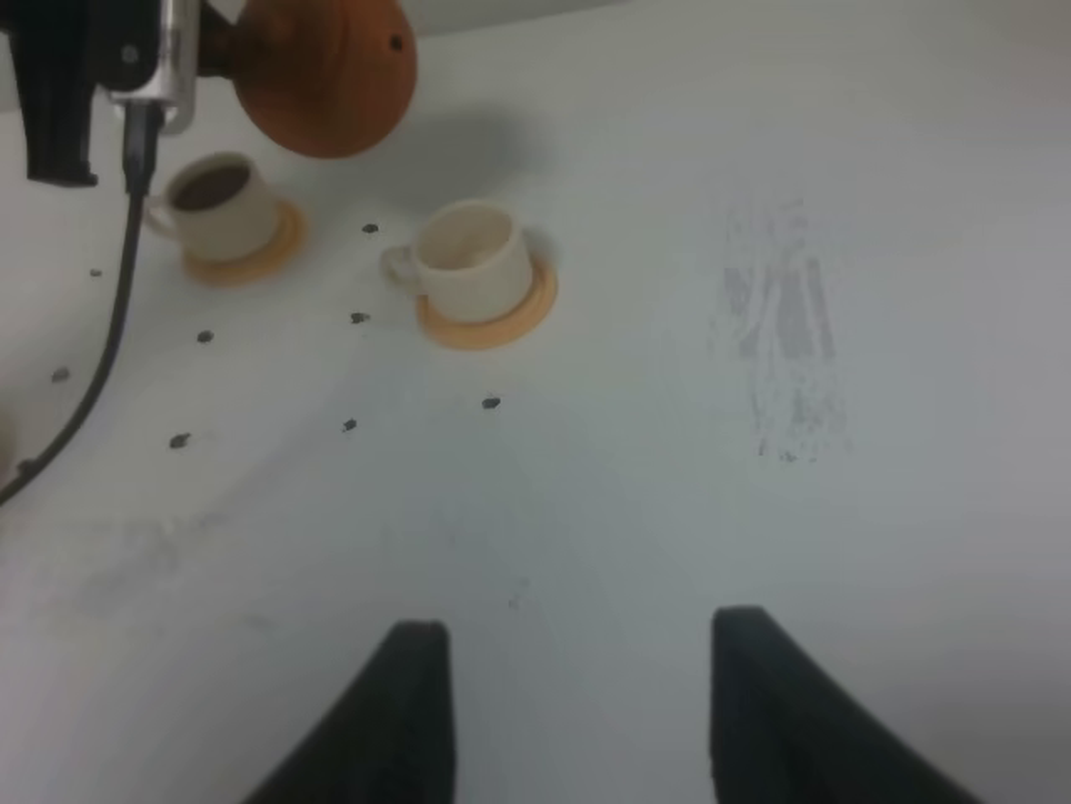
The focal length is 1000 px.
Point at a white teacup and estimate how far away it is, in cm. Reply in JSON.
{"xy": [466, 260], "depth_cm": 52.1}
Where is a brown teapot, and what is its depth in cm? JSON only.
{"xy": [322, 71], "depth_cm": 41.1}
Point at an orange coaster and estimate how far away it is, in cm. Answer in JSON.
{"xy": [504, 330], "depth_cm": 50.1}
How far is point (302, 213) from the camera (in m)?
0.604
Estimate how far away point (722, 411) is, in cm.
44.6
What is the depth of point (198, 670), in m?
0.417
